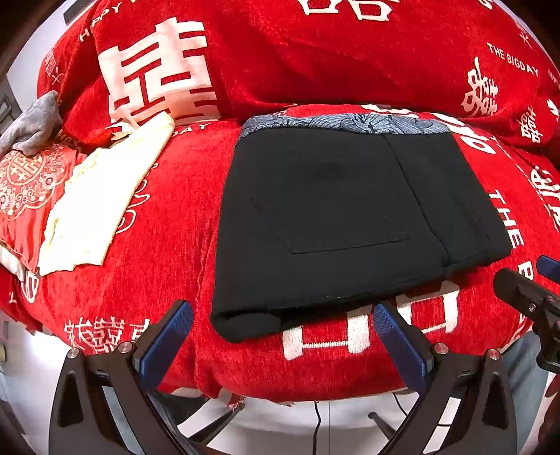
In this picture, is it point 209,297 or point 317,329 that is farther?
point 209,297

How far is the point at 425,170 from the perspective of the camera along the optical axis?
0.171 m

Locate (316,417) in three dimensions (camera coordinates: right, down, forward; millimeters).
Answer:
(105, 536, 476)

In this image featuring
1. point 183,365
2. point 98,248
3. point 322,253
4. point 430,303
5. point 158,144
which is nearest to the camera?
point 322,253

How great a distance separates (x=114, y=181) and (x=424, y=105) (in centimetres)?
72.6

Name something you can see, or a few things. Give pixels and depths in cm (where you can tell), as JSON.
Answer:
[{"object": "cream garment", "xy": [98, 196], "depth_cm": 30.3}, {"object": "black pants", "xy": [336, 214], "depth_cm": 16.2}, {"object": "red patterned cushion", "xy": [25, 189]}, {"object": "grey cloth", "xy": [32, 126]}]

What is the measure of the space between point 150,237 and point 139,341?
231 mm

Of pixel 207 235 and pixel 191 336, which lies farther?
pixel 207 235

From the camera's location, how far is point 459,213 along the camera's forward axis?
146 mm

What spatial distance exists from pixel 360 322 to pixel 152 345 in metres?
0.176

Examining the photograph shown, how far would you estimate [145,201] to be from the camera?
0.295m

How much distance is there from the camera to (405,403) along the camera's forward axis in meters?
0.448

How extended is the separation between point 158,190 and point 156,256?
128 mm

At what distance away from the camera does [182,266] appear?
245 millimetres

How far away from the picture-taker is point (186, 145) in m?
0.389

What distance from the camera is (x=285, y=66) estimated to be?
0.351m

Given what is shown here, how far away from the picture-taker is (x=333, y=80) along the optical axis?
0.370m

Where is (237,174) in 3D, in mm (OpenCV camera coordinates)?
(-40, -57, 185)
